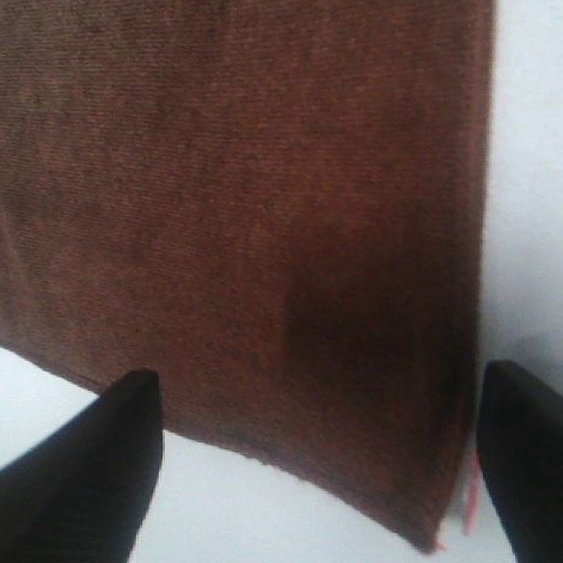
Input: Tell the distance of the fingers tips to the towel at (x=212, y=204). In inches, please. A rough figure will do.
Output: 2 inches
